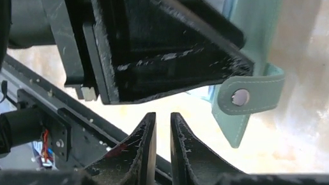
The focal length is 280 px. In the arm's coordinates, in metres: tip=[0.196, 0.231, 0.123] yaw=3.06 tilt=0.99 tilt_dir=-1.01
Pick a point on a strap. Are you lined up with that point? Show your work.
Strap: at (248, 96)
Going straight down, the gripper lands at: (254, 90)
Offset right in the image ≈ 0.027 m (measured in the arm's xy plane; from this camera angle, the point appears left of the landing spot)
Offset up in the image ≈ 0.008 m (measured in the arm's xy plane; from this camera angle, the point appears below the landing spot)
Image right, in the arm's axes = (cos(yaw), sin(yaw)) = (cos(3.06), sin(3.06)) = (-0.997, 0.082)
Image up, in the arm's axes = (-sin(yaw), cos(yaw)) = (-0.082, -0.997)
Move = offset right × image right + offset up × image up = 0.027 × (-0.997, 0.082) + 0.008 × (-0.082, -0.997) = (-0.028, -0.006) m
New position = tip + move = (0.196, 0.231) + (-0.028, -0.006) = (0.168, 0.225) m
Distance to move = √((-0.028)² + (-0.006)²) = 0.029 m
Lined up (within 0.02 m)? 0.029 ≥ 0.02, so no
